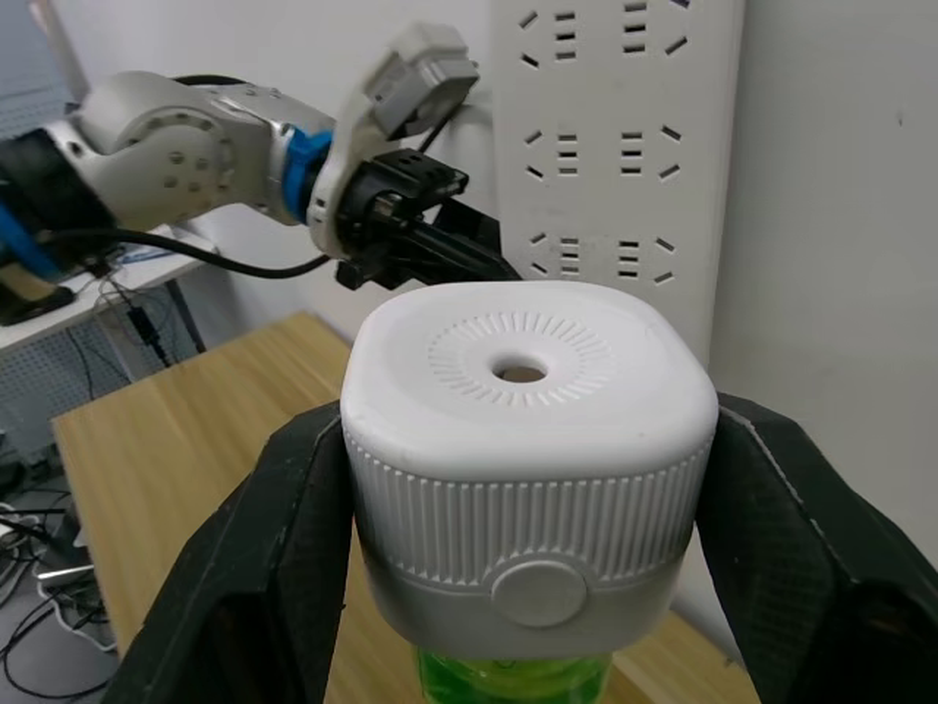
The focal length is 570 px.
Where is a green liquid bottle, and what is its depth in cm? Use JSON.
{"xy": [506, 682], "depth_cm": 9.1}
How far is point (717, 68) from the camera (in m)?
0.196
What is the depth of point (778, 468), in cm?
6.8
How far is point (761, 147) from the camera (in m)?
0.214
